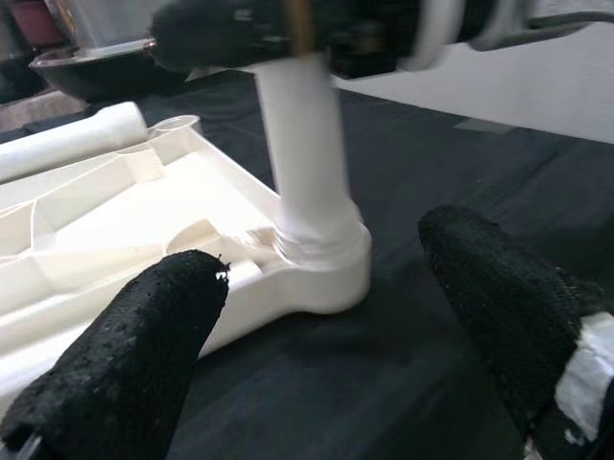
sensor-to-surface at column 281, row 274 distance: 213 mm
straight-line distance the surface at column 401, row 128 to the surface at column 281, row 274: 318 mm
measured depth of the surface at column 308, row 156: 178 mm
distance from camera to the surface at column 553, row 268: 67 mm
